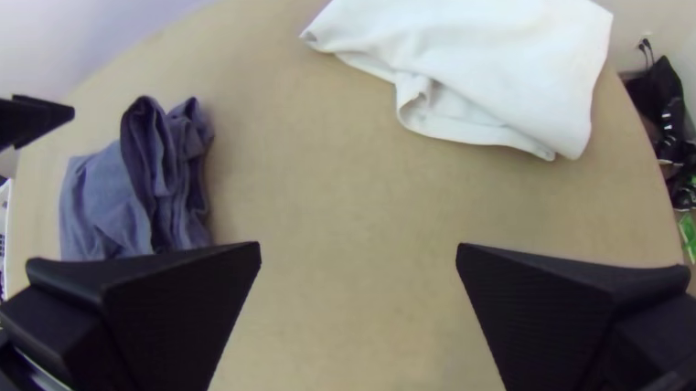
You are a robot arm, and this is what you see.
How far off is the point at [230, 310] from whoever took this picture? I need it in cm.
~8.5 centimetres
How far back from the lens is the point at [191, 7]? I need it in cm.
~49.2 centimetres
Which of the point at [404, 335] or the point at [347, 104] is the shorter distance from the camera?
The point at [404, 335]
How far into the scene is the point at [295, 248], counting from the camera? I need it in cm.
~27.4 centimetres
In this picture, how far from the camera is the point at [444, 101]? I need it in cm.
~25.8 centimetres
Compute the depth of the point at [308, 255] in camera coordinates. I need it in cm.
~27.0 centimetres
